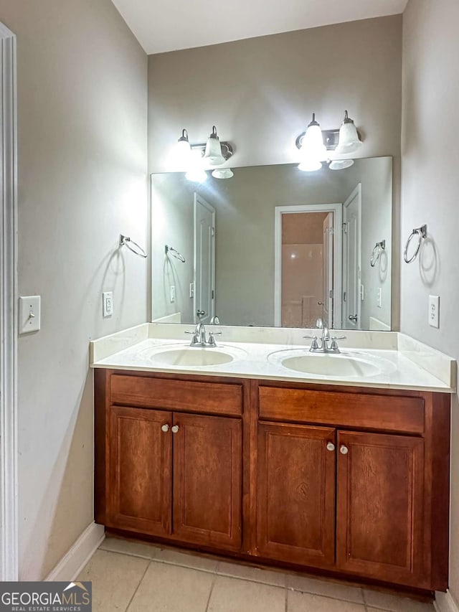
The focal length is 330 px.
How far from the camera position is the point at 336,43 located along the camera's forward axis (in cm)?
174

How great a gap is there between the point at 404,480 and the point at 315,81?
1.97m

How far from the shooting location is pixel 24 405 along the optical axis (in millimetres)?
1109

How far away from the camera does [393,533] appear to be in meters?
1.23

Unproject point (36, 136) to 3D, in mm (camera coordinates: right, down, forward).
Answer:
(-676, -594, 1142)

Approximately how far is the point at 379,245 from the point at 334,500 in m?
1.26

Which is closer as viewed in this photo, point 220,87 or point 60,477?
point 60,477

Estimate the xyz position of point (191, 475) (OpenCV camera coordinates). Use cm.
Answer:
(-16, 73, 141)

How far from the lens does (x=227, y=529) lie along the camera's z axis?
54.0 inches

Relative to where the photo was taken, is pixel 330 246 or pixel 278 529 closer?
pixel 278 529

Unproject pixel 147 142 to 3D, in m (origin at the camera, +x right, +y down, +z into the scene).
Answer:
(-0.50, -1.00, 2.00)

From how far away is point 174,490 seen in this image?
1.42 m

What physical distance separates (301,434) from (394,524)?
463 millimetres

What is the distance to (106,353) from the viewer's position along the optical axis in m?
1.57

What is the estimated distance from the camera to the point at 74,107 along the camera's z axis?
134 centimetres

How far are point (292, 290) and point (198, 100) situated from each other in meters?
1.25

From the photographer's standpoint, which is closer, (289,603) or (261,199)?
(289,603)

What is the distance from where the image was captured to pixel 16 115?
104 centimetres

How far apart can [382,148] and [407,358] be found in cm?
110

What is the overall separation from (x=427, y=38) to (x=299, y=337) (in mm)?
1460

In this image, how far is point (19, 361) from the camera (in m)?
1.08
